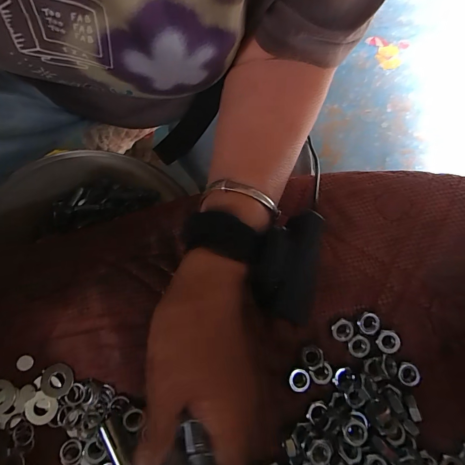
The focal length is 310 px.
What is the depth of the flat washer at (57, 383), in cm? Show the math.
Edge pixels: (57, 363), (57, 399)
Real size ~ 2.5 cm
Size in pixels = 399 - 363 = 36 px
Distance from the camera = focal length * real size / size in pixels = 310 * 2.5 / 36 = 21.5 cm
